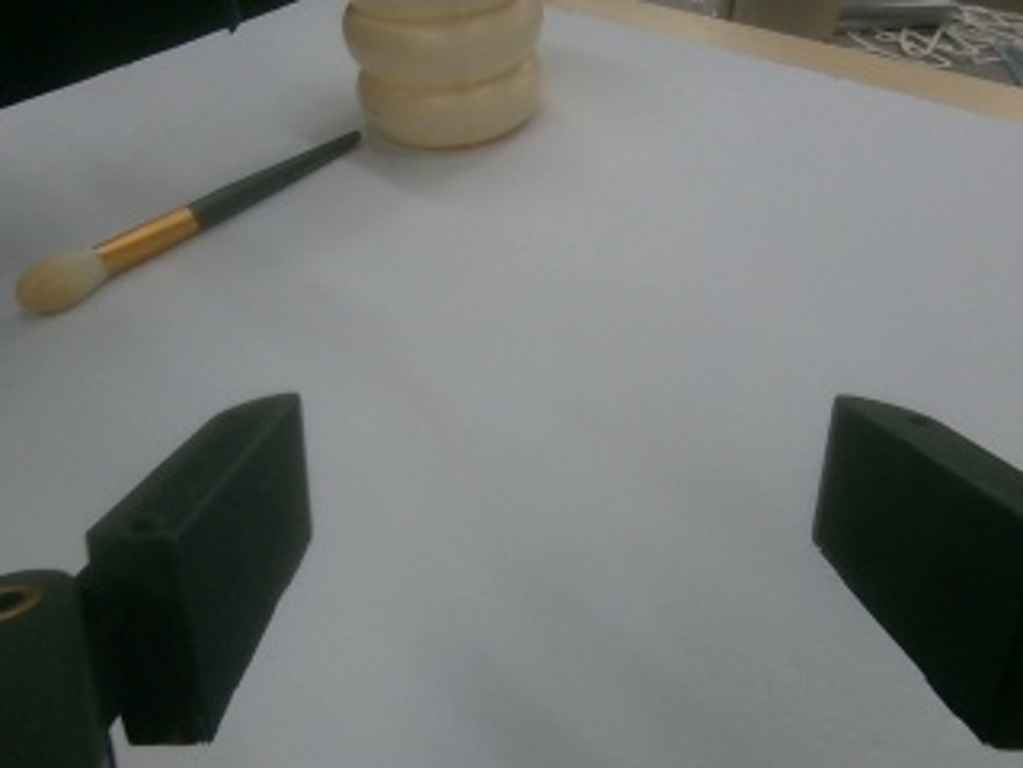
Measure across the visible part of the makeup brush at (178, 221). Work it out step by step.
Real size ≈ 18.1 cm
Edges: (20, 301), (357, 132)
Size in pixels = √((357 - 20)² + (301 - 132)²) = 377 px
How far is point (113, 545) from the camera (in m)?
0.065
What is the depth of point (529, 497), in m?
0.214
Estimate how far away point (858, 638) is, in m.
0.176
